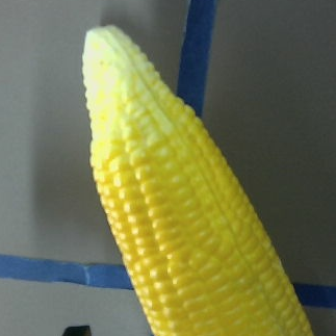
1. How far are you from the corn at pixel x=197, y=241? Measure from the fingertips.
0.037 m
